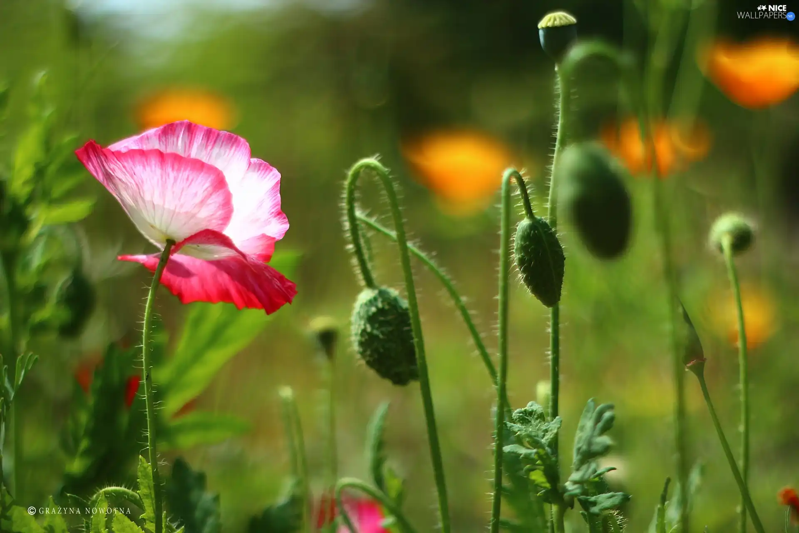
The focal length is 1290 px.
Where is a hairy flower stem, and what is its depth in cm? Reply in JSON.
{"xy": [449, 290], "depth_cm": 30.1}
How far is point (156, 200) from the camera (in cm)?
26.8
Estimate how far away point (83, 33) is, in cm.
44.9
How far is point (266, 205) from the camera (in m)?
0.275
